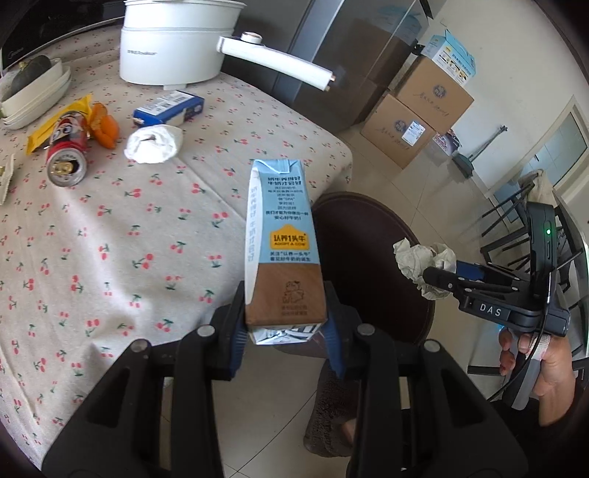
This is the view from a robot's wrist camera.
Q1. quick check: the spot at pixel (458, 217) or the spot at pixel (427, 386) closer to cam? Format: JSON
A1. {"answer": "spot at pixel (427, 386)"}

Q2. quick q: the spot at pixel (294, 228) under 0.06 meters from the cam? Format: JSON
A2. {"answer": false}

Q3. From the camera, how far is the spot at pixel (253, 131)? Answer in m. Round it. Format: JSON
A3. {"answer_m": 0.30}

Q4. Please tell me the depth of the spot at pixel (401, 199) as seen from the camera. Answer in m. Round it. Format: JSON
A4. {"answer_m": 0.94}

Q5. What depth would a depth sensor at the camera report for the spot at pixel (122, 142)? Answer in m. Round it. Format: JSON
A5. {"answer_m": 0.21}

Q6. How far does the camera sit from the spot at pixel (406, 324)? Answer in m. Round it. Format: JSON
A6. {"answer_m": 0.32}

